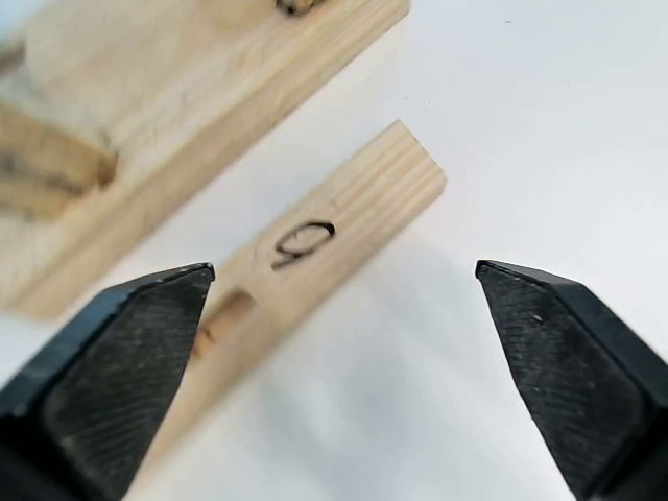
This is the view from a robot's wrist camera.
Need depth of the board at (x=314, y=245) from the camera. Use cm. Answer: roughly 13.0 cm
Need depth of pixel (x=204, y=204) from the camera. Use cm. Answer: roughly 16.1 cm
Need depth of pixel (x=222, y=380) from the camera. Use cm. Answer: roughly 12.2 cm
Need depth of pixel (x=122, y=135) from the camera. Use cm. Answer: roughly 16.0 cm
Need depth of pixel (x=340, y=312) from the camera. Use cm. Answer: roughly 13.9 cm
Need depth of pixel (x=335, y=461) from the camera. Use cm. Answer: roughly 12.0 cm
